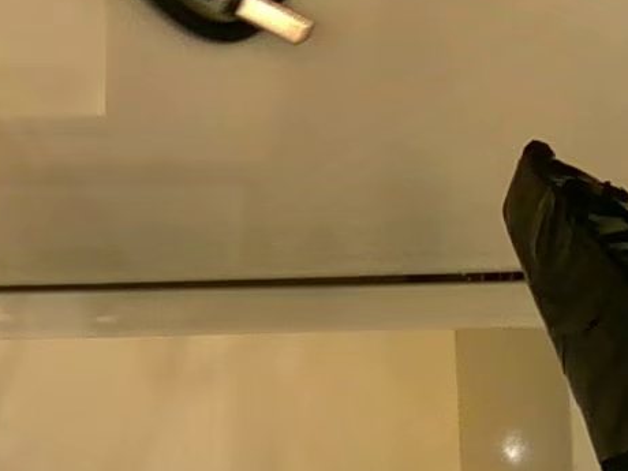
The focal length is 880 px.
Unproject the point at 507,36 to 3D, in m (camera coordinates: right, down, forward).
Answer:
(0.037, -0.041, 0.192)

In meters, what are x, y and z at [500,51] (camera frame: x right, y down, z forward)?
(0.036, -0.037, 0.191)

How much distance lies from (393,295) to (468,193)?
0.025 meters

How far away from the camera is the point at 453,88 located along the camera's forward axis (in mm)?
188

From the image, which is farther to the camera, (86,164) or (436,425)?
(436,425)

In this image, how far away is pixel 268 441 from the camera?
301mm

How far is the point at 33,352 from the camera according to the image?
0.278 metres

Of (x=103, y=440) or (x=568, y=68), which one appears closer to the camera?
(x=568, y=68)

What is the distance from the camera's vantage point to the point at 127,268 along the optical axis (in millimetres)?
166

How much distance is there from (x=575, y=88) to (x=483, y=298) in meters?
0.047

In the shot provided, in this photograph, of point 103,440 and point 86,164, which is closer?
point 86,164

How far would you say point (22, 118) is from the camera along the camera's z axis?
0.530 ft

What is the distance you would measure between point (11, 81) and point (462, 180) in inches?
3.58

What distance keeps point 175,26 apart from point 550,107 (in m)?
0.078

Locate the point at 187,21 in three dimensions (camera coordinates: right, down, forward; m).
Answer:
(-0.025, -0.041, 0.169)

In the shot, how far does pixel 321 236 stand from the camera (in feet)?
0.582

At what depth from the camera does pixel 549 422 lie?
0.266 m

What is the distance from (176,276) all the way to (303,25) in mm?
53

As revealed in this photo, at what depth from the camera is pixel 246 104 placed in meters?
0.175

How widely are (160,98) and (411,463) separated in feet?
0.619

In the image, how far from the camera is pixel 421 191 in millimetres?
184
